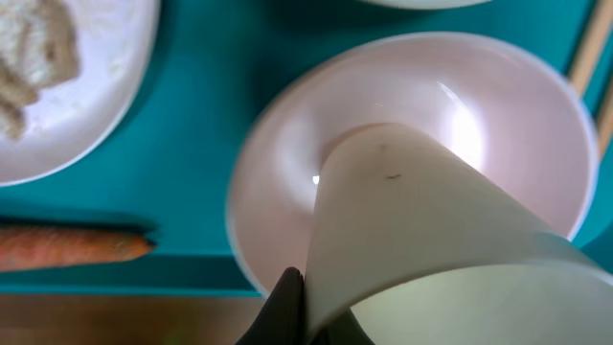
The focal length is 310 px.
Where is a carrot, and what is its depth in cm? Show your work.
Position in the image: (36, 247)
Edge pixels: (74, 228), (77, 264)
Size in pixels = √((77 - 74)² + (264 - 228)²) = 36 px
Actual size ≈ 1.8 cm
Depth = focal length × actual size / size in pixels = 310 × 1.8 / 36 = 15.5 cm
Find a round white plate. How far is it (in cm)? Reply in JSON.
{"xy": [78, 113], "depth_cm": 13.0}
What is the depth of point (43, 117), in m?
0.131
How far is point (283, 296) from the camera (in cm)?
7.3
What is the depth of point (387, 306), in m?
0.122
